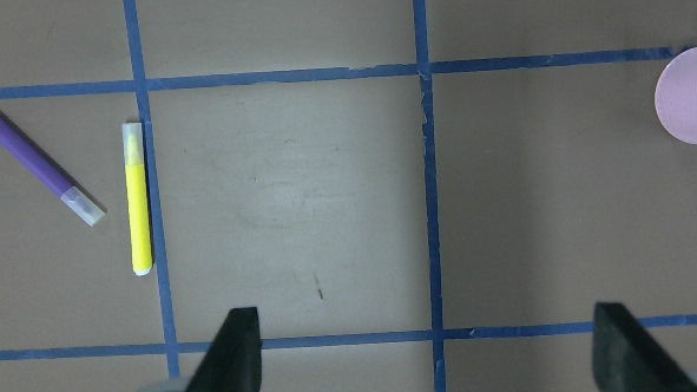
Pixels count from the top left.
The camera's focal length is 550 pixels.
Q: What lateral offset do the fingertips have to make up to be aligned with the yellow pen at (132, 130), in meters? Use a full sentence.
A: The side-to-side move that centers the gripper on the yellow pen at (132, 130) is 0.223 metres to the left.
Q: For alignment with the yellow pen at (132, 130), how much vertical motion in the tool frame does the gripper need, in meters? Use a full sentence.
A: The TCP, moving up or down in the tool frame to center on the yellow pen at (132, 130), needs to go 0.015 metres up.
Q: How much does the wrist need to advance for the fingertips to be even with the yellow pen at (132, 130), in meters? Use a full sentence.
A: Moving straight along its axis, the tool tip reaches the level of the yellow pen at (132, 130) after 0.301 metres.
